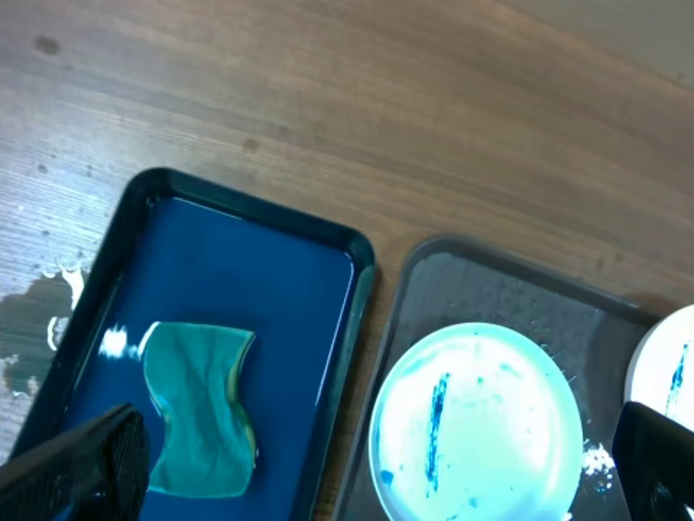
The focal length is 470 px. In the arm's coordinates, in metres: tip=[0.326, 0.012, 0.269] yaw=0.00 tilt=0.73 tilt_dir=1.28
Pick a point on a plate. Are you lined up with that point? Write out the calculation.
Plate: pixel (474, 442)
Spot straight below the gripper: (286, 389)
Offset right in the image ~ 0.156 m
Offset up in the image ~ -0.041 m
Image right, in the arm's axes = (cos(yaw), sin(yaw)) = (cos(0.00), sin(0.00)) = (1.000, 0.000)
Image up, in the arm's axes = (-sin(yaw), cos(yaw)) = (0.000, 1.000)
Move = offset right * image right + offset up * image up = 0.156 * (1.000, 0.000) + (-0.041) * (0.000, 1.000) = (0.156, -0.041) m
New position = tip + move = (0.326, 0.012) + (0.156, -0.041) = (0.482, -0.029) m
Length of the move = sqrt(0.156**2 + (-0.041)**2) = 0.161 m
Lined up (within 0.02 m)? 0.161 >= 0.02, so no
